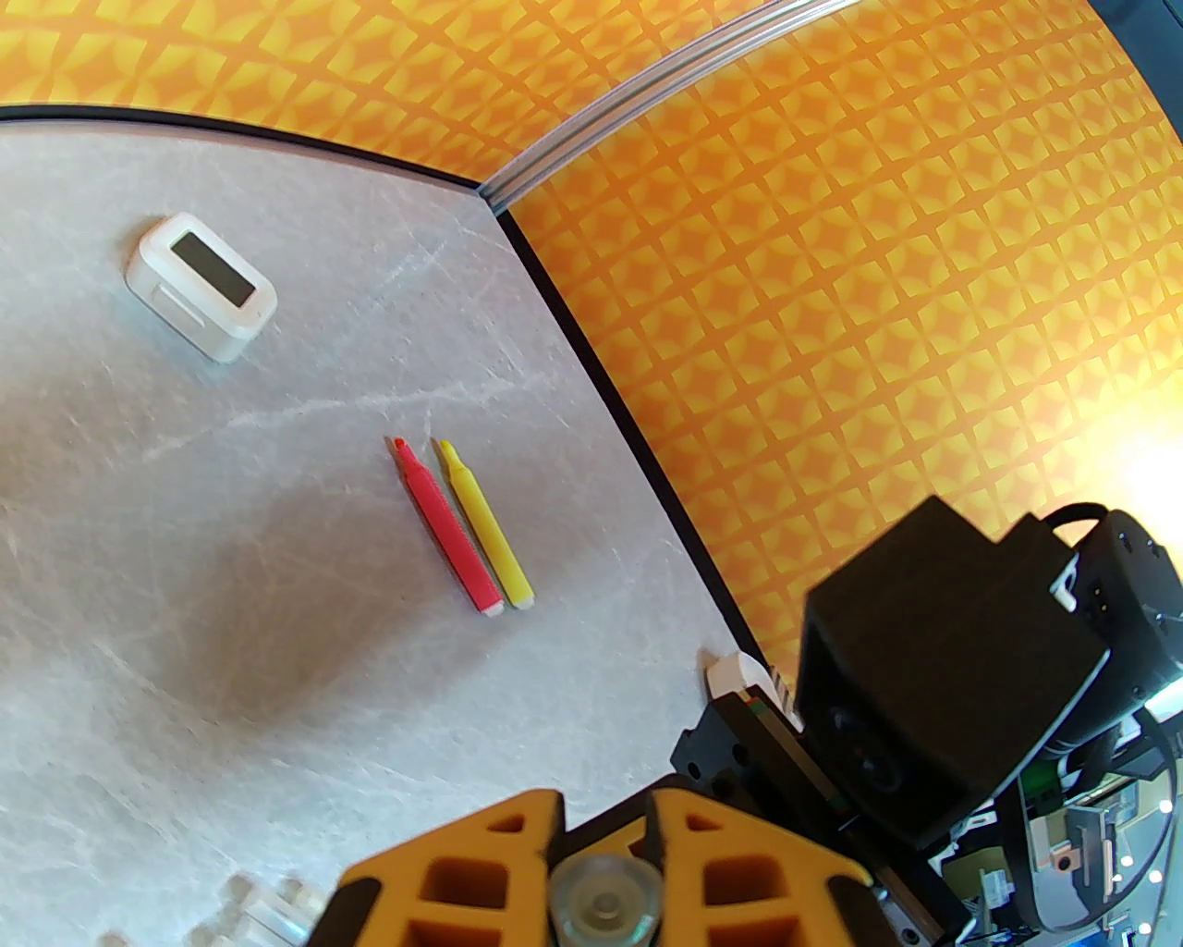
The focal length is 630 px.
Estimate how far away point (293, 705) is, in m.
0.239
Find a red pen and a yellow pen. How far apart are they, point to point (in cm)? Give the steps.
Red pen: at (444, 526), depth ≈ 36.6 cm
Yellow pen: at (486, 522), depth ≈ 39.3 cm
Offset in the image plane ≈ 2.2 cm
Depth offset = 39.3 − 36.6 = 2.7 cm
Straight-line distance = √(offset in the image plane² + depth offset²) = √(2.2² + 2.7²) = 3.5 cm
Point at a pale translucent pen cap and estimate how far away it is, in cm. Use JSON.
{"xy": [604, 901], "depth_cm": 6.3}
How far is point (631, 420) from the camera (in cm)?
75.9
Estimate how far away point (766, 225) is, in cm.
65.2
